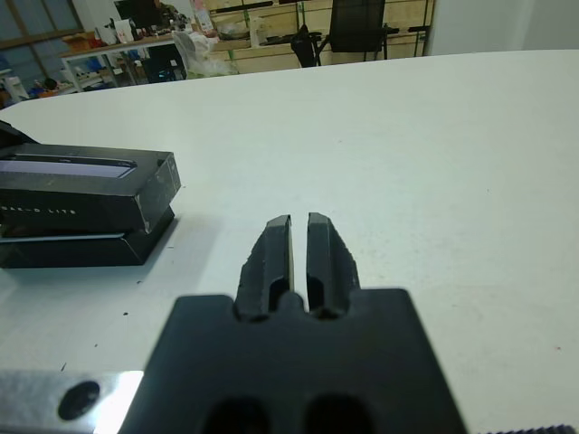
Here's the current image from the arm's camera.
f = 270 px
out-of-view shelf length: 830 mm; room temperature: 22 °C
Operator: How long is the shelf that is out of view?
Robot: 830 mm
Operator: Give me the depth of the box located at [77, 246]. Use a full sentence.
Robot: The z-distance from the camera to the box located at [77, 246] is 155 mm.
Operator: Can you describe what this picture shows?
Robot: A dark gripper with two fingers reaches over a white table with black boxes on the left, and a cluttered room with a chair is in the background.
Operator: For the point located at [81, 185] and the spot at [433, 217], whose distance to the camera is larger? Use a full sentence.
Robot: For the point located at [81, 185] versus the spot at [433, 217], the deeper object is the spot at [433, 217].
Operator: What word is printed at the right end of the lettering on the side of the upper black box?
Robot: LITE
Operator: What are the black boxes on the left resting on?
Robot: They are resting on the white table.
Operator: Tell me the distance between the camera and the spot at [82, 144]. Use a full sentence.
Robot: The spot at [82, 144] has a depth from the camera of 354 mm.
